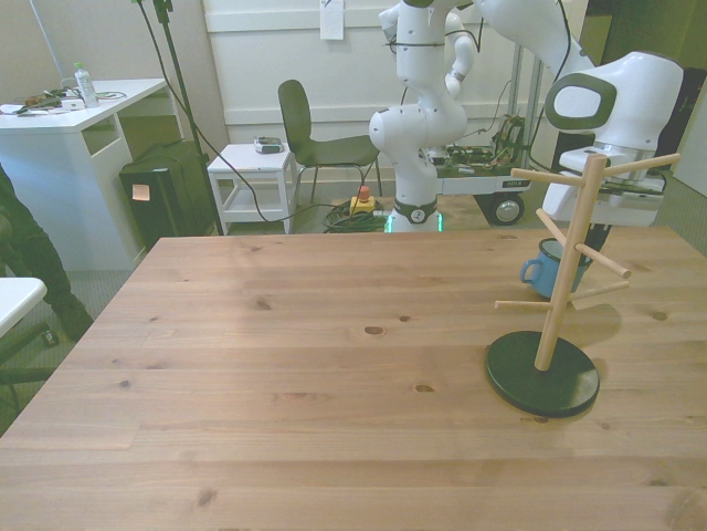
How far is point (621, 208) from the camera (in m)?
0.701
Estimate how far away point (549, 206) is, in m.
0.690
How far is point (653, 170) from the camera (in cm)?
70.0
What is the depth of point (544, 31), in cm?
76.5
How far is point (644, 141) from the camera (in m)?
0.633
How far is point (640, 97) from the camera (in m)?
0.617
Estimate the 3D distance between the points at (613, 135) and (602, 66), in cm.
10.7
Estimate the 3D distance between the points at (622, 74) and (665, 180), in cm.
20.1
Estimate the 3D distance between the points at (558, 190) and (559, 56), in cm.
28.6
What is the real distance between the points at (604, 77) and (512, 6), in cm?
20.4
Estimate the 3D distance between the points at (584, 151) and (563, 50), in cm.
22.7
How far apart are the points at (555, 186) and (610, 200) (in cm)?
9.5
